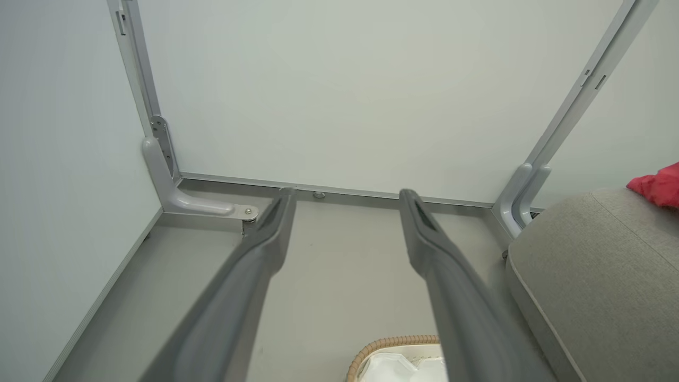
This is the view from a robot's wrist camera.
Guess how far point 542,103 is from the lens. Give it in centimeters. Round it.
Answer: about 60 cm
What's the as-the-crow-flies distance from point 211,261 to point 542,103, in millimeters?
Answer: about 835 mm
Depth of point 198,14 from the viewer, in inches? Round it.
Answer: about 17 in
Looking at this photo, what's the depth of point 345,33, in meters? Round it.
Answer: about 0.48 m
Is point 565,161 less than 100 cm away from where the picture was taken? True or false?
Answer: true
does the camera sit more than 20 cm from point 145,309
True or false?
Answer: true
